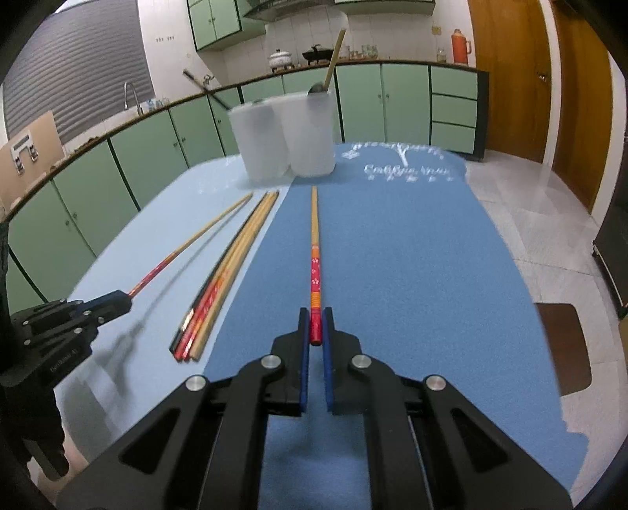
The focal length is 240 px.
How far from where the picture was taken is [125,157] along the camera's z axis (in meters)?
1.041

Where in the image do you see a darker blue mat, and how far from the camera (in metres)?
(393, 255), 0.200 metres

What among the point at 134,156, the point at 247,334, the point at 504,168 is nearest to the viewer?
the point at 247,334

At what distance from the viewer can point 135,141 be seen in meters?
1.066

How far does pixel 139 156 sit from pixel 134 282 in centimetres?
144.7

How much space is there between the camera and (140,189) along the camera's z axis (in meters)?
1.212

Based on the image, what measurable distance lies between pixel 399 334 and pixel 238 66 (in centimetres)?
312.4

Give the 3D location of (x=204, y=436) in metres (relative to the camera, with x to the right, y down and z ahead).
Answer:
(-0.030, 0.048, 0.046)

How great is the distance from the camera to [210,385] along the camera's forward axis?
6.1 cm

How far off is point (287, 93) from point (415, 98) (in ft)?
3.479

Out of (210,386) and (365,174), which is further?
(365,174)

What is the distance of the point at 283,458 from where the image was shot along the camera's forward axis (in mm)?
96

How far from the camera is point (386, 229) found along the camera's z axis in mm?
228

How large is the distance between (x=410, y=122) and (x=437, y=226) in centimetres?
179.9

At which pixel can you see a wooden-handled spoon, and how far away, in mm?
(334, 59), 219 mm

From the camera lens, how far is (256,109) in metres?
0.280

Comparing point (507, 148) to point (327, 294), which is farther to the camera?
point (507, 148)

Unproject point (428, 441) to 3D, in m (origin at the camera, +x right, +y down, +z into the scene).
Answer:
(0.030, 0.049, 0.045)

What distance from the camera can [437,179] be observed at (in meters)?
0.294
